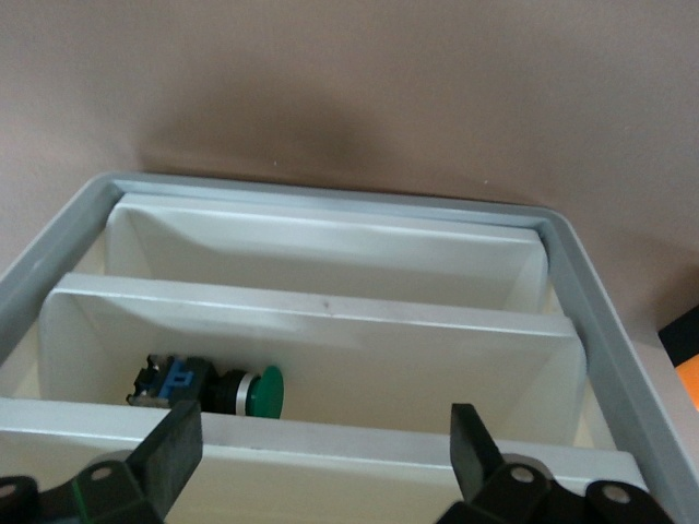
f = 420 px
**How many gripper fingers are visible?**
Two black gripper fingers are visible.

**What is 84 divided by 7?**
84 divided by 7 is 12.

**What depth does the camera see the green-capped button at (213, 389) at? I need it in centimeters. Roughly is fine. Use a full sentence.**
In this image, the depth of the green-capped button at (213, 389) is roughly 23 cm.

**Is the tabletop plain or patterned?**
The tabletop is plain, with only soft shadows and a few tiny specks.

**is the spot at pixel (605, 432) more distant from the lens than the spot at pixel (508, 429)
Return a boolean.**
false

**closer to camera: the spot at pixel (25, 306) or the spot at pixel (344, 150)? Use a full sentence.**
For the spot at pixel (25, 306) versus the spot at pixel (344, 150), closer to the camera is the spot at pixel (25, 306).

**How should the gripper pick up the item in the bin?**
Grip across its black body

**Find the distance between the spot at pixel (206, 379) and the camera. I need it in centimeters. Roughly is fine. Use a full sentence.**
The z-distance from the camera to the spot at pixel (206, 379) is 23 cm.

